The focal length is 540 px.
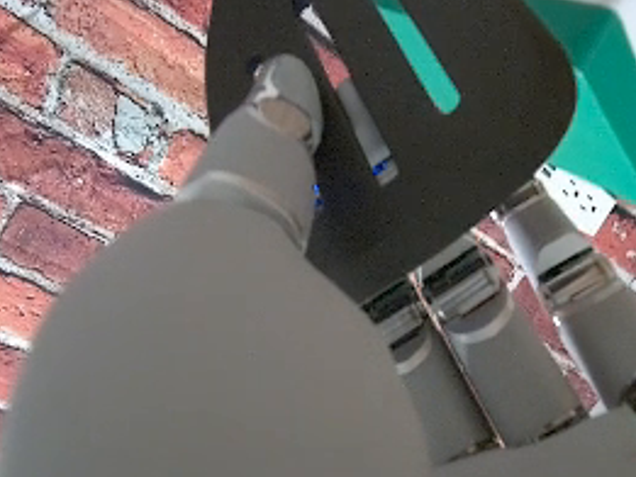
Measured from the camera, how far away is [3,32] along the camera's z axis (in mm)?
563

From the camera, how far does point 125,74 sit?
58.1cm

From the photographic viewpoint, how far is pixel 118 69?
578 mm

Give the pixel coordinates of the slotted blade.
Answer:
(403, 59)

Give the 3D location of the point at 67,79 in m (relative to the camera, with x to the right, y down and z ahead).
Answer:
(-0.232, -0.134, 0.573)

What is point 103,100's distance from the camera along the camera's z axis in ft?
1.91

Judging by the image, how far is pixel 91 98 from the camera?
22.82 inches

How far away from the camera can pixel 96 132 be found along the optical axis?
58.6 cm

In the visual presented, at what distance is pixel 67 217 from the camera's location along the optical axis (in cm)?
60.2

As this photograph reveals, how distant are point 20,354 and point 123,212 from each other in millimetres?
181

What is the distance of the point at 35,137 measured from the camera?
0.58 metres

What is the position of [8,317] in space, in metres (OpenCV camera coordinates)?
(-0.319, 0.080, 0.608)
